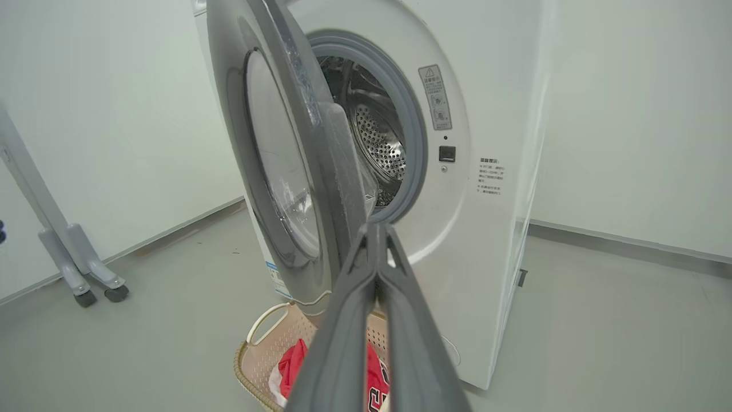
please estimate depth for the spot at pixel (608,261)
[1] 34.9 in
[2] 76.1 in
1
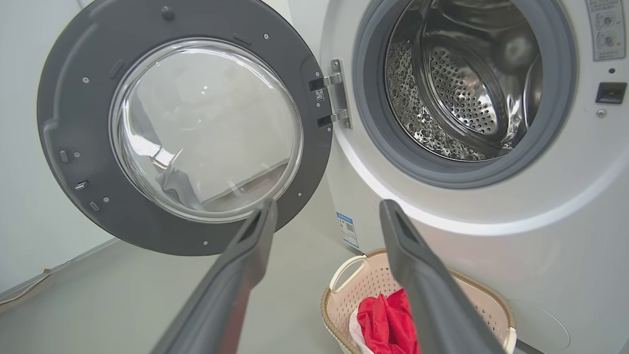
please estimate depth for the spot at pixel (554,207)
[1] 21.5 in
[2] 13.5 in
2
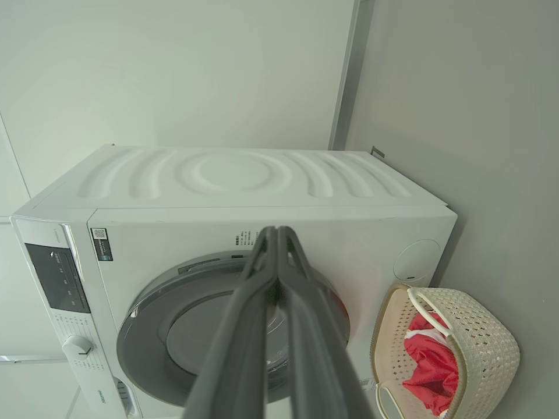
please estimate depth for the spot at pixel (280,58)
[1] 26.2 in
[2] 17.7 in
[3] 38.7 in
3
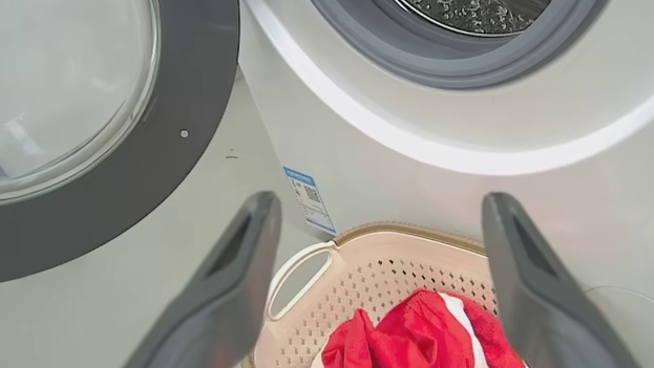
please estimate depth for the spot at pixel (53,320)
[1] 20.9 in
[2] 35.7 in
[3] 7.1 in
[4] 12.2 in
2
